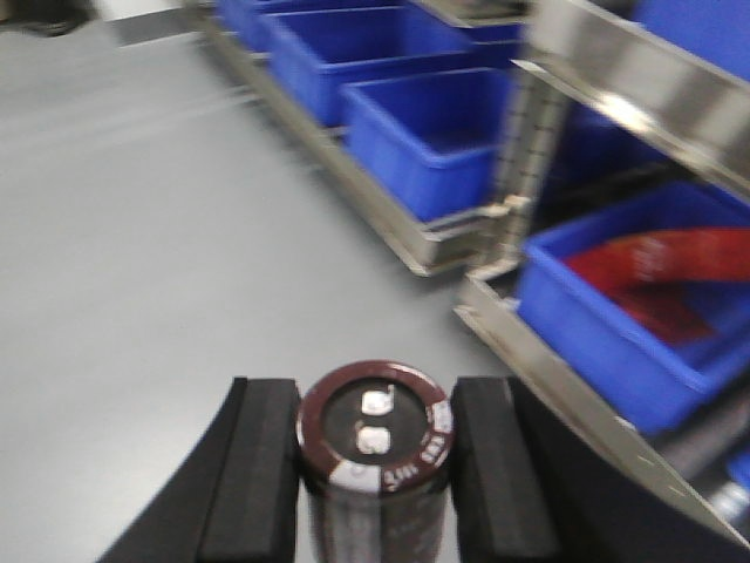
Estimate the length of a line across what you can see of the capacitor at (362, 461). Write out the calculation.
True span ≈ 2.7 cm
Endpoints: (304, 461), (445, 461)
Apparent span = 445 − 304 = 141 px
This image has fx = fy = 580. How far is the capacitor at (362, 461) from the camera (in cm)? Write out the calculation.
Distance from the camera = focal length × true span ÷ apparent span = 580 × 2.7 ÷ 141 = 11.1 cm
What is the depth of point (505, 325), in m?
1.077
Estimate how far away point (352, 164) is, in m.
1.324
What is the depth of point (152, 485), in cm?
117.3
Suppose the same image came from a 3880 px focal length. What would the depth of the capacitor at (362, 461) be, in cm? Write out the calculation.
Distance from the camera = focal length × true span ÷ apparent span = 3880 × 2.7 ÷ 141 = 74.3 cm
